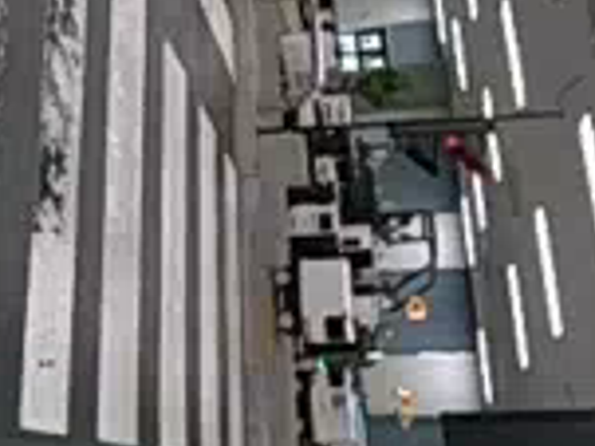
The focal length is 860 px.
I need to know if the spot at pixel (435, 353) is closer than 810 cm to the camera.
No.

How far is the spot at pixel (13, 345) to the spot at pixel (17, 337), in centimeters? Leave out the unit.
3.3

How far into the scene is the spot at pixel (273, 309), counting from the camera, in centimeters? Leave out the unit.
792.8

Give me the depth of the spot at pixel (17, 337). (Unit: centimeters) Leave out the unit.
256.0

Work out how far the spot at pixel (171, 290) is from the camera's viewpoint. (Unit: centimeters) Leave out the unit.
456.2

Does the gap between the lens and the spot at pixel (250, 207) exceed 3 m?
Yes.

